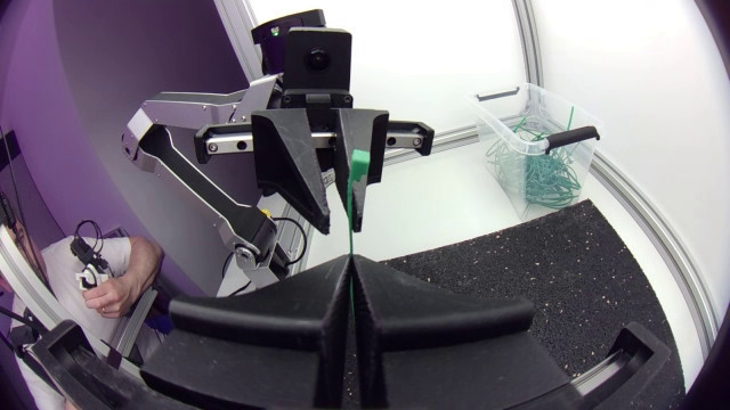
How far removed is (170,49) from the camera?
1009 mm

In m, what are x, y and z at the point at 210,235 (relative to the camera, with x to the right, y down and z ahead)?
(-0.841, 0.252, 1.339)

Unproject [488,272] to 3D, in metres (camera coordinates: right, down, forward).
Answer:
(0.203, 0.122, 0.342)

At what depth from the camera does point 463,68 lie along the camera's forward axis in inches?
23.39

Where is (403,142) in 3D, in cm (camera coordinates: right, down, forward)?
(3.4, -3.4, 17.7)

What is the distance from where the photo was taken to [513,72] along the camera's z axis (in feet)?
1.90

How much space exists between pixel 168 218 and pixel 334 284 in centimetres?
138.4

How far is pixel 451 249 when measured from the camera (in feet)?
1.32

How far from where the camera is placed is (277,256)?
0.44 meters

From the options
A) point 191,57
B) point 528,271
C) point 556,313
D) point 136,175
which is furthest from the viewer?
point 191,57

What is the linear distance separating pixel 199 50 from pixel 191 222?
40.98 inches

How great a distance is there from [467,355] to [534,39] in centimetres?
78.4

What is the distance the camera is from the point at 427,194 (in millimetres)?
571

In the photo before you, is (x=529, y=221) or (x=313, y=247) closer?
(x=529, y=221)

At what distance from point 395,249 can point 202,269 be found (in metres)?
1.26

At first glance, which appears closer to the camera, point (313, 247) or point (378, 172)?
point (378, 172)

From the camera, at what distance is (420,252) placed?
425 millimetres

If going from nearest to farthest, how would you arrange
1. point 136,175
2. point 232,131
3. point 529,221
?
point 232,131, point 529,221, point 136,175

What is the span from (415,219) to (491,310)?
1.606 ft

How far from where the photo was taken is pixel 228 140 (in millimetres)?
149

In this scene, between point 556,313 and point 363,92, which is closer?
point 556,313

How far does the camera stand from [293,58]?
0.15 meters

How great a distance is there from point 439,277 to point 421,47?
54.3cm
